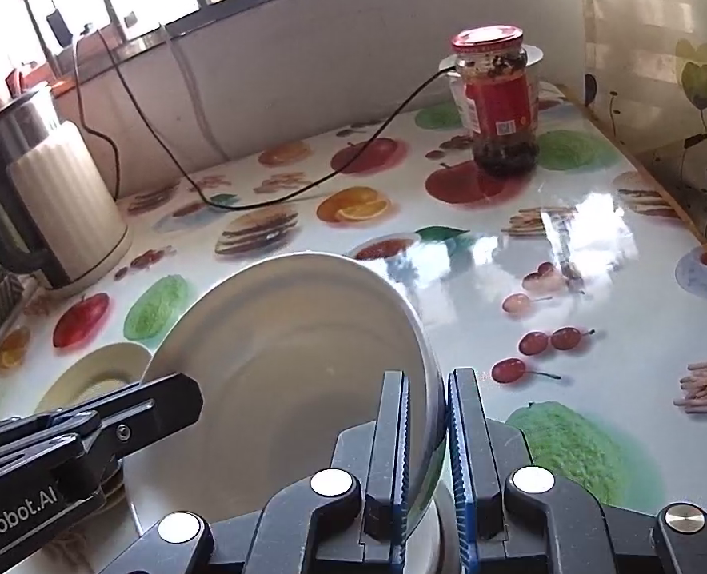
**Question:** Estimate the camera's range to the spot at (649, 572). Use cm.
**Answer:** 5.6 cm

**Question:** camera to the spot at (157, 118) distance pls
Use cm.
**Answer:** 66.8 cm

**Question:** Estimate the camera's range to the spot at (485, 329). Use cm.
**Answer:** 31.7 cm

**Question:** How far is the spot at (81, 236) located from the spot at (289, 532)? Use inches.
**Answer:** 22.2 in

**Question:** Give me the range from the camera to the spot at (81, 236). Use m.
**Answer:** 0.523 m

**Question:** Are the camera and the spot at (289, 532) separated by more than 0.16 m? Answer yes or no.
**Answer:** no

